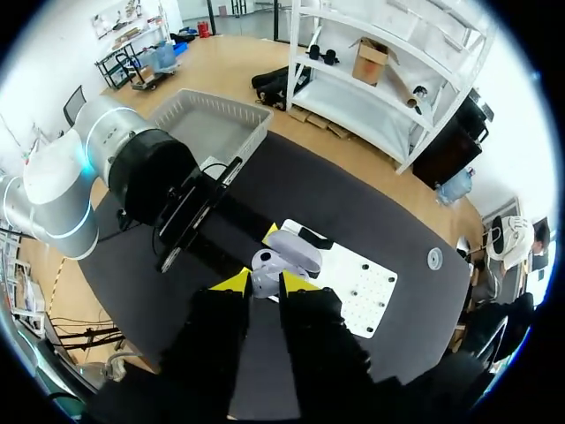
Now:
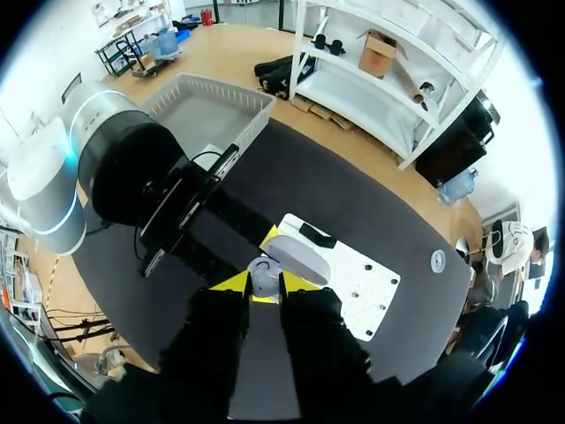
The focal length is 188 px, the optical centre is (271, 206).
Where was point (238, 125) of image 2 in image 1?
[239, 138]
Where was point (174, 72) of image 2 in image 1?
[174, 87]
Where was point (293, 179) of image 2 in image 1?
[291, 187]
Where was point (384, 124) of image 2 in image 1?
[380, 130]
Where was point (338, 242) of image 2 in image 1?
[335, 244]
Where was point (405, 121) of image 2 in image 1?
[401, 126]
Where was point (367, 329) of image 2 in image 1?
[368, 326]
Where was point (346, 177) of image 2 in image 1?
[341, 183]
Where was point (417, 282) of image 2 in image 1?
[414, 279]
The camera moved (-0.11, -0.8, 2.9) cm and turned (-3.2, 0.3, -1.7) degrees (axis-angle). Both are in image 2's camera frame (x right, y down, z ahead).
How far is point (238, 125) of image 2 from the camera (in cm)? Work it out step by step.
Match in image 1: (239, 138)
Lens distortion: too large to triangulate
Depth ≈ 42.9 cm
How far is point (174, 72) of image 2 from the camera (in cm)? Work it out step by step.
Match in image 1: (174, 87)
Lens distortion: too large to triangulate
Depth ≈ 162.8 cm
